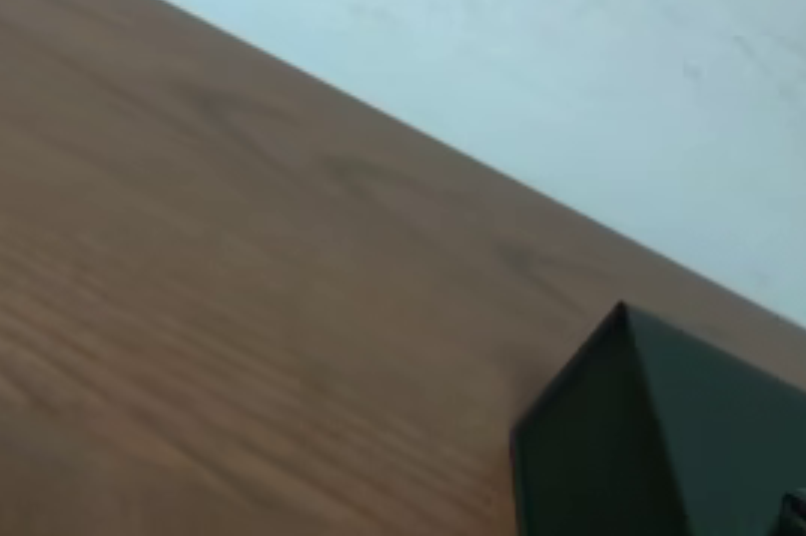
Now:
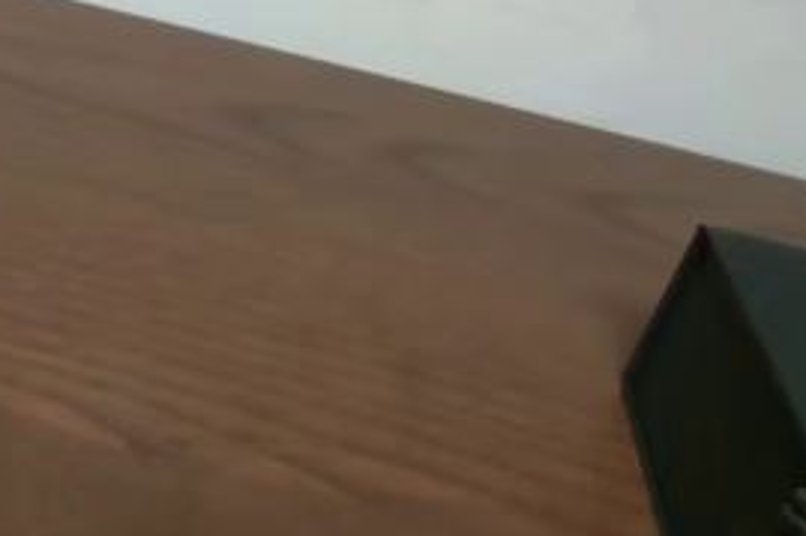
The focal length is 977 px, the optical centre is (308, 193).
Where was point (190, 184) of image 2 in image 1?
[133, 152]
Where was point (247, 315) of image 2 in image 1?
[167, 295]
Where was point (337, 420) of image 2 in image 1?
[237, 417]
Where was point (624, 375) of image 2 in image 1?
[515, 428]
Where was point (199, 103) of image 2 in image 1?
[155, 73]
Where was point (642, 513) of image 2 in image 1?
out of view
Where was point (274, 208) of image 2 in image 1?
[211, 194]
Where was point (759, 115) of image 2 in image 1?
[680, 207]
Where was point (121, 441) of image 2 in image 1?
[21, 395]
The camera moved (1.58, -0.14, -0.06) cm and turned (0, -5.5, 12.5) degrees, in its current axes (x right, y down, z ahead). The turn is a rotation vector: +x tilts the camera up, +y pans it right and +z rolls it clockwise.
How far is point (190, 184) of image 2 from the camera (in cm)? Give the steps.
In image 1: (133, 152)
Lens distortion: small
Corrected for the turn = (133, 152) rotated by (0, 5.5, -12.5) degrees = (223, 181)
Shift in x = 223 - 190 = 33 px
Pixels from centre = 223 - 308 = -85 px
Depth = (focal length · move right - pixels from centre · move ahead) / shift = (977 · 1.58 - (-85) · (-0.06)) / 33 = (1543.66 - 5.1) / 33 = 1538.56 / 33 = 46.6 cm
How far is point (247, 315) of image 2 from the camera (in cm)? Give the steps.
In image 1: (167, 295)
Lens distortion: small
Corrected for the turn = (167, 295) rotated by (0, 5.5, -12.5) degrees = (286, 312)
Shift in x = 286 - 247 = 39 px
Pixels from centre = 286 - 308 = -22 px
Depth = (focal length · move right - pixels from centre · move ahead) / shift = (977 · 1.58 - (-22) · (-0.06)) / 39 = (1543.66 - 1.32) / 39 = 1542.34 / 39 = 39.5 cm
